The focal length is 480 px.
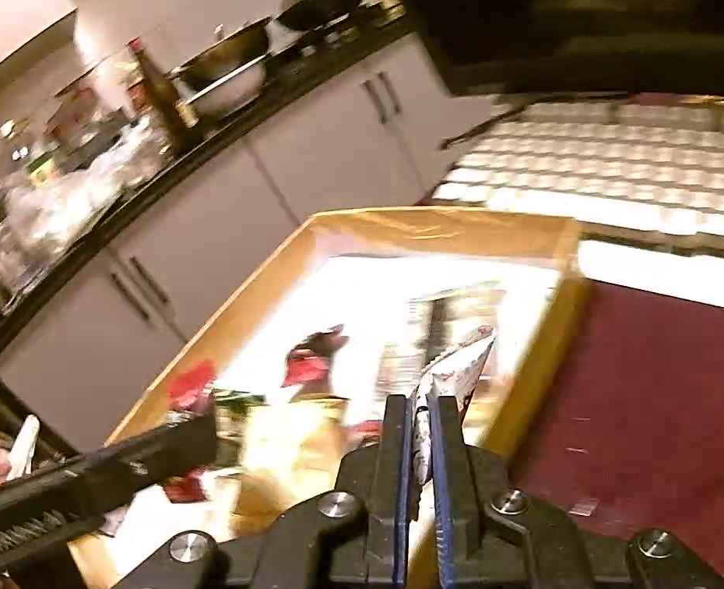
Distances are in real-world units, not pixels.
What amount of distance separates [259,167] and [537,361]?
95.3 cm

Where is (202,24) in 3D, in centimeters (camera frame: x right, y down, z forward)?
(-53.4, -85.5, 131.4)

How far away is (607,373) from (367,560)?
19.0 cm

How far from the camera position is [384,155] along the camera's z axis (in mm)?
1240

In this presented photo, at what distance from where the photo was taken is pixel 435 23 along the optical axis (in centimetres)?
39.6

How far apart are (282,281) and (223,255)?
0.718 metres

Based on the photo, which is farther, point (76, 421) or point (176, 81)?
point (176, 81)

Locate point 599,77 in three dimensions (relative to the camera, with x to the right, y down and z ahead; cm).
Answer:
(18.9, -17.7, 32.8)

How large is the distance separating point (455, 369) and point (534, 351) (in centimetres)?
9.0

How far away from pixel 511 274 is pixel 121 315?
88.9 cm

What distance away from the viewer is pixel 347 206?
3.979ft

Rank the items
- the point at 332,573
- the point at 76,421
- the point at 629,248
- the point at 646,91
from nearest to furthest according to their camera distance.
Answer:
the point at 332,573, the point at 629,248, the point at 646,91, the point at 76,421

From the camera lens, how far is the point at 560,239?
268 millimetres

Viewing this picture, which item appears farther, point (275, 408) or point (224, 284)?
point (224, 284)

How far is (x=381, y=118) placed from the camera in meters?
1.206

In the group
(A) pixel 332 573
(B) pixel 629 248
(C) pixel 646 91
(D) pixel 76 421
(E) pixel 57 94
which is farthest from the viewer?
(E) pixel 57 94

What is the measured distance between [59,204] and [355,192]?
0.724 meters

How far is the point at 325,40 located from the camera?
123.5cm

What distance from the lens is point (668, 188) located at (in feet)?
0.821

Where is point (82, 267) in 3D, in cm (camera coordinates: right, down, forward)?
(-57.9, -5.2, 87.3)

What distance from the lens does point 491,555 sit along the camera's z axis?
0.068 metres

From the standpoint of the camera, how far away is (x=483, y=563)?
6.6 cm

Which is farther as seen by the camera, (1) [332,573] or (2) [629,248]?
(2) [629,248]
